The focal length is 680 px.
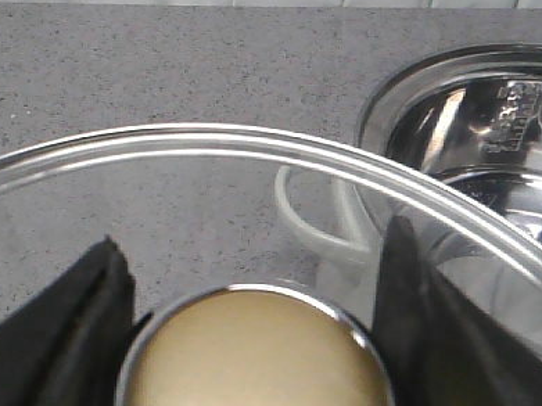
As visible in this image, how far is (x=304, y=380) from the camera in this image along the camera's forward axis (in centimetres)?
10.0

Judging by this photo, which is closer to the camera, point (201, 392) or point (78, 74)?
point (201, 392)

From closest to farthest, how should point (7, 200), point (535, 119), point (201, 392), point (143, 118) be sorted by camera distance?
point (201, 392) → point (535, 119) → point (7, 200) → point (143, 118)

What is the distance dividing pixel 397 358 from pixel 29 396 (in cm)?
5.6

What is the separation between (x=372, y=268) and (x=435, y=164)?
0.112 m

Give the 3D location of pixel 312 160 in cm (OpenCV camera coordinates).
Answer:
(1.2, -1.3, 20.1)

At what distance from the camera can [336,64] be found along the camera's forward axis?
0.621 metres

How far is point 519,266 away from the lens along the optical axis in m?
0.184

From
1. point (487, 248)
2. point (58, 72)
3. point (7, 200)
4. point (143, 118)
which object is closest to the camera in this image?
point (487, 248)

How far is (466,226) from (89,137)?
0.364ft

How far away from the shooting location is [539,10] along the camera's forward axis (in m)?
0.721

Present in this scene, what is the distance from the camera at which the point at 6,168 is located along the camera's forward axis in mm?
184

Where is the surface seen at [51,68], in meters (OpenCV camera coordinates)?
(-0.192, -0.118, 0.590)

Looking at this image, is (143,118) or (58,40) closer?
(143,118)

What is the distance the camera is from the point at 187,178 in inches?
19.71

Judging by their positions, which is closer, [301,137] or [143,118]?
[301,137]

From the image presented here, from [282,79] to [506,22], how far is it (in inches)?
10.39

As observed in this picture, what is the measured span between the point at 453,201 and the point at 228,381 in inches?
4.29

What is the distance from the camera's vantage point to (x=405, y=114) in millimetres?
355

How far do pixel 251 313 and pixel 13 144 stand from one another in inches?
17.93

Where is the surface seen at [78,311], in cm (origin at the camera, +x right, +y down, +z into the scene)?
(-2.7, 1.5, 9.6)

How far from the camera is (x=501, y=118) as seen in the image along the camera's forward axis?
411mm

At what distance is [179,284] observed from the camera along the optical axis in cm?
42.9
